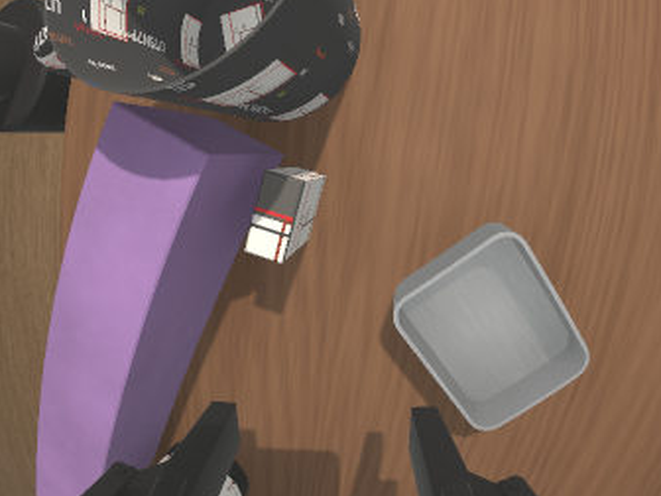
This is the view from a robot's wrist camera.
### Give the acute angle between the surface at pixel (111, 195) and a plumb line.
90 degrees.

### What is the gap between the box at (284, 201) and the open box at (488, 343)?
0.050 m.

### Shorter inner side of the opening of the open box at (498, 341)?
0.064 m.

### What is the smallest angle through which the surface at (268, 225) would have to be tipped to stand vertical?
90 degrees.

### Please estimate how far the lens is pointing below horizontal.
75 degrees.

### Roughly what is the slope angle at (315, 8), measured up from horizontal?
90 degrees.

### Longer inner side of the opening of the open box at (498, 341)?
0.082 m.

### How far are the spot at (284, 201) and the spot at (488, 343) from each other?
0.128 m.

